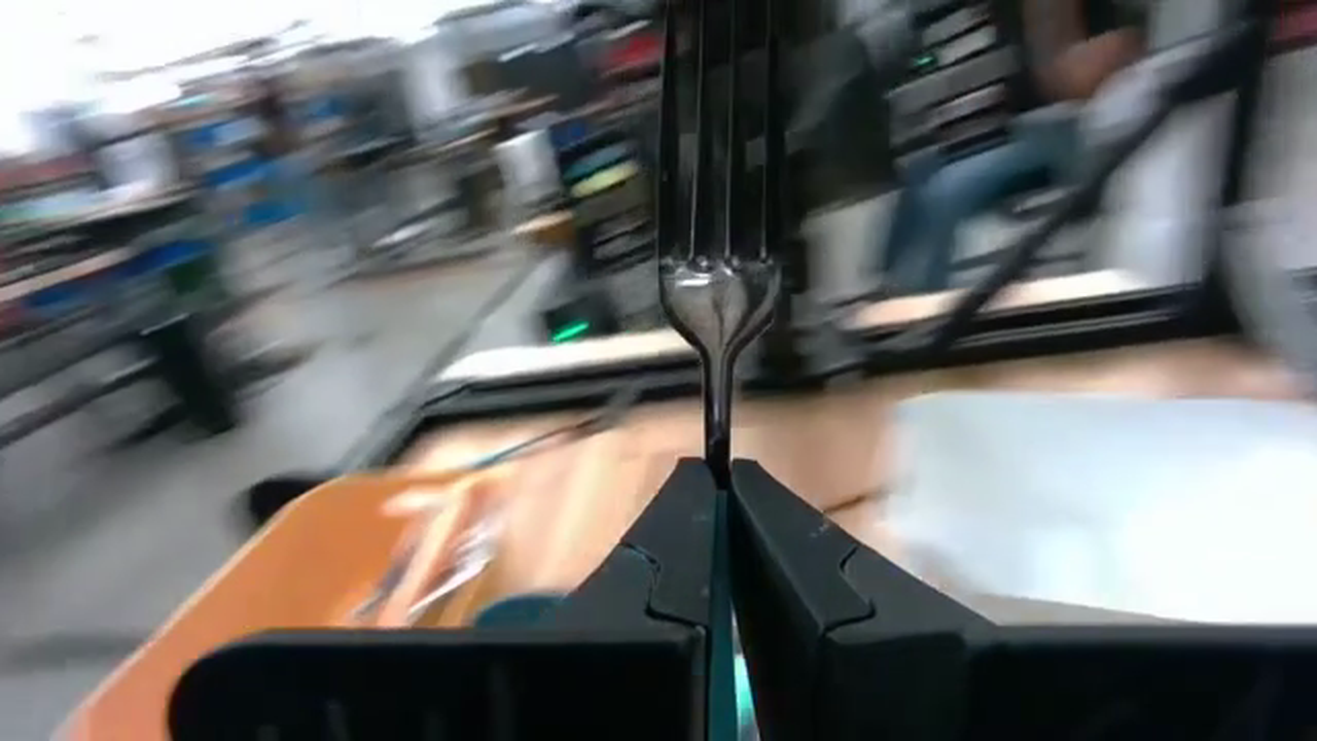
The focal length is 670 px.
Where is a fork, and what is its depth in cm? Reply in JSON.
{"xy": [721, 274], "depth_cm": 10.8}
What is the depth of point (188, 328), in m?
2.910
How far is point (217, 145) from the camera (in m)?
4.245
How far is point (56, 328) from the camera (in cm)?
321.7
